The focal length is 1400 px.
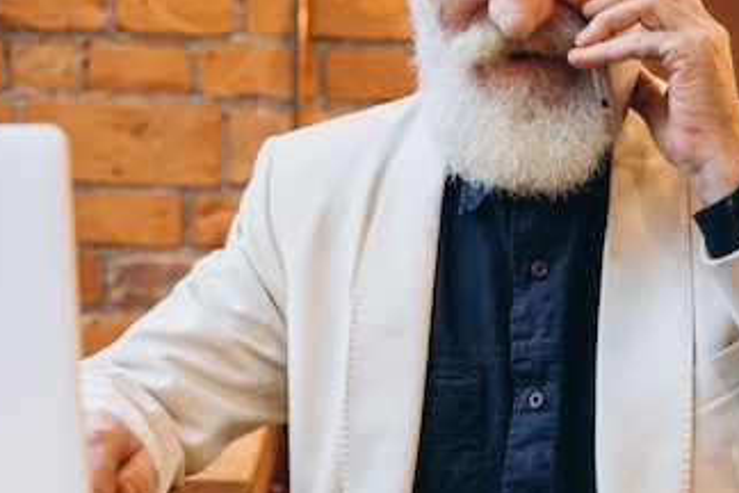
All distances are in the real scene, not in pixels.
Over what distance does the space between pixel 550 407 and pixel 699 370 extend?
13cm

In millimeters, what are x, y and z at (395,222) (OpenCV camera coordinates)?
(25, -23, 1349)

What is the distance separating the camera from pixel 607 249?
4.16 ft

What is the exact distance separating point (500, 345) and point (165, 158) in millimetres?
1080

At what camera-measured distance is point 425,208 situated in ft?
4.42

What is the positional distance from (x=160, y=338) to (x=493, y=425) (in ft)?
1.08

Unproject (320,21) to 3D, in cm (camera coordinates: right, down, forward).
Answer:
(-8, -36, 225)

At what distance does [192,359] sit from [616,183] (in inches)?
17.0

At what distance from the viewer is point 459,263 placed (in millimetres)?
1354

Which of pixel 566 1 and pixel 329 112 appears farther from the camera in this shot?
pixel 329 112

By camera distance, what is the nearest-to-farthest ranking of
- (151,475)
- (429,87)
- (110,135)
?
1. (151,475)
2. (429,87)
3. (110,135)

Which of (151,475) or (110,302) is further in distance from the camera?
(110,302)

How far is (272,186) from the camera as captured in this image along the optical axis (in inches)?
55.3

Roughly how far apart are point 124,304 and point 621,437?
1230 millimetres

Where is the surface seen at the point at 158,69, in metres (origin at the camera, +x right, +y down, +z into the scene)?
(-0.34, -0.29, 2.24)

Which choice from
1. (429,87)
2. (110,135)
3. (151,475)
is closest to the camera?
(151,475)

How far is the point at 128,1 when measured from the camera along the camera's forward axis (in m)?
2.23

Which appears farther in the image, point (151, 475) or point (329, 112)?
point (329, 112)

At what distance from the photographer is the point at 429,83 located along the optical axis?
4.55 ft

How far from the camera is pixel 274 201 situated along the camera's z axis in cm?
140

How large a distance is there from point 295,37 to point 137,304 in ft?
1.65

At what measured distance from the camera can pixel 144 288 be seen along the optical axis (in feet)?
7.41

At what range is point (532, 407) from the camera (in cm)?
126
